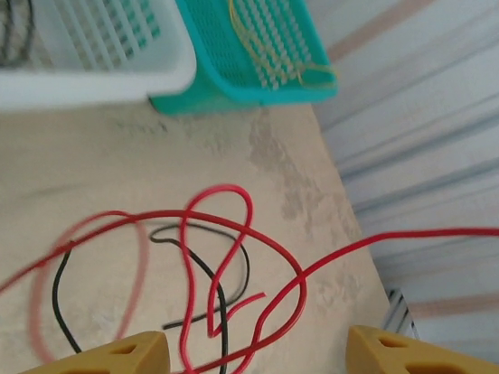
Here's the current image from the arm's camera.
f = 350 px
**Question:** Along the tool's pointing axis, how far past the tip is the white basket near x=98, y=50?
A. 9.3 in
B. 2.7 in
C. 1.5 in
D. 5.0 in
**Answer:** A

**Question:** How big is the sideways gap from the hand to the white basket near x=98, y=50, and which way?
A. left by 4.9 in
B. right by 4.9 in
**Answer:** A

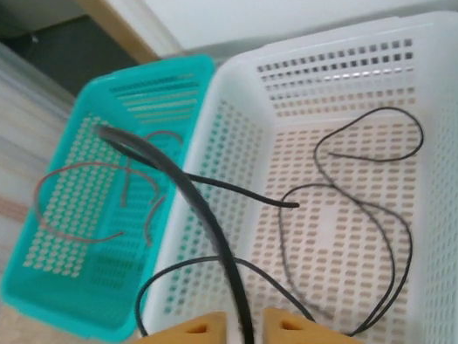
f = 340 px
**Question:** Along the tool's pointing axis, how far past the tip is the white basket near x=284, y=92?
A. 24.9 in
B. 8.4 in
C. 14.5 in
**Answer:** C

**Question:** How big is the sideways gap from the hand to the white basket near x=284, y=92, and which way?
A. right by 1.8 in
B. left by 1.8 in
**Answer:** A

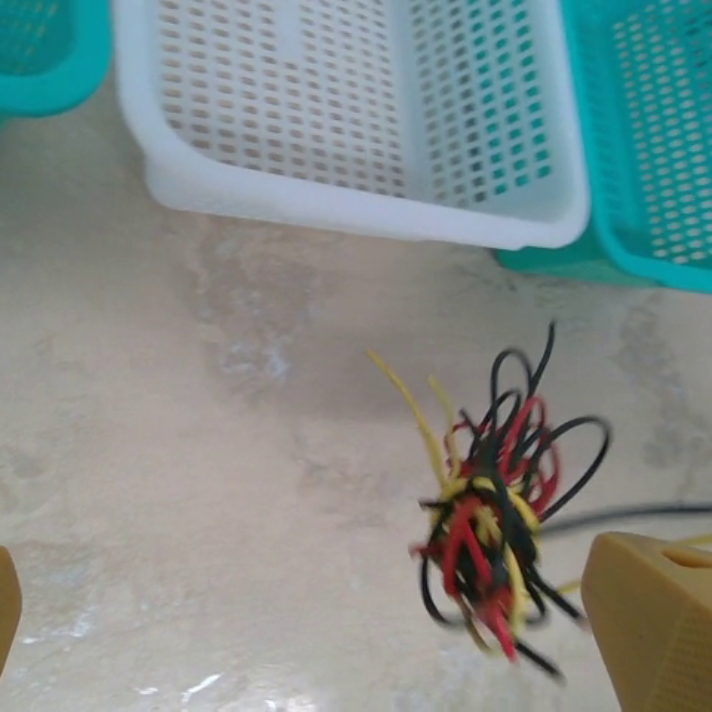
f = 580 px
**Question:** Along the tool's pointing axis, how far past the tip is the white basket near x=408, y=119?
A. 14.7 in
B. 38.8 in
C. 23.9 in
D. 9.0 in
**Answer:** A

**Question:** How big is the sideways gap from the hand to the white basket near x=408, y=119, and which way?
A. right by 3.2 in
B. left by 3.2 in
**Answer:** A

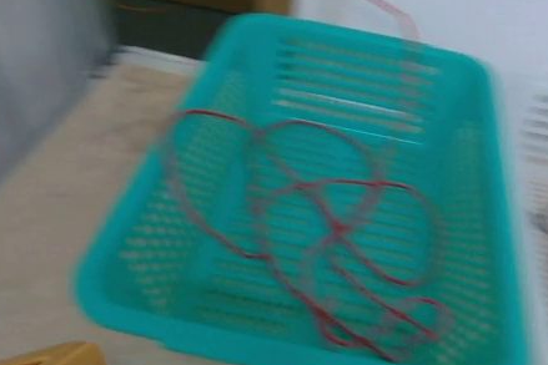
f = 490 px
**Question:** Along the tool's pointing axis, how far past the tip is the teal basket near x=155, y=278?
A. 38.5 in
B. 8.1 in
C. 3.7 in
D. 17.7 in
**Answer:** B

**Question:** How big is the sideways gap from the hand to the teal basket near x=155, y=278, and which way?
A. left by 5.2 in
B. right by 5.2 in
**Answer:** A

